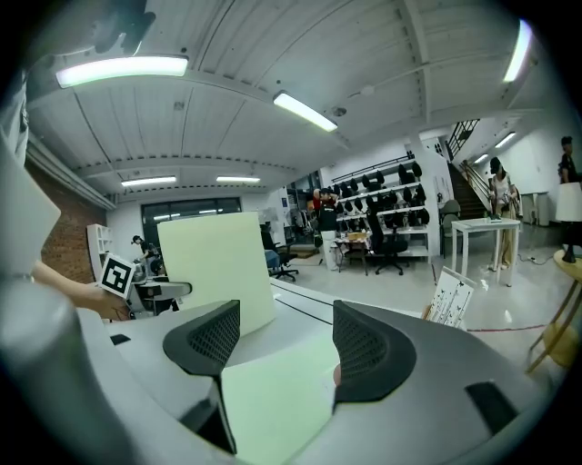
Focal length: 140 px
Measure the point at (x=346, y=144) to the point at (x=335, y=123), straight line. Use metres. distance from the point at (x=346, y=144) to the point at (x=335, y=123) is roughly 1.25m
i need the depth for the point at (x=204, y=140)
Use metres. The depth of the point at (x=204, y=140) is 2.02m.
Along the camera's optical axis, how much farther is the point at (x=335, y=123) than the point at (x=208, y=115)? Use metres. With the point at (x=208, y=115) set to zero depth, the point at (x=335, y=123) sits at 0.29m.
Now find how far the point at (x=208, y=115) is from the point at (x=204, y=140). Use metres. As the crow flies, the point at (x=204, y=140) to the point at (x=208, y=115) is 0.63m.
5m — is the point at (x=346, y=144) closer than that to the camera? Yes
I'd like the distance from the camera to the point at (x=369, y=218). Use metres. Looking through the camera, the point at (x=369, y=218) is about 2.21m away.
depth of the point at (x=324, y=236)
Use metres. The distance between the camera and the point at (x=324, y=236) comes out to 2.58m.
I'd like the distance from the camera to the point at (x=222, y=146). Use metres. Seen from the camera, the point at (x=222, y=146) lies at a depth of 2.38m.
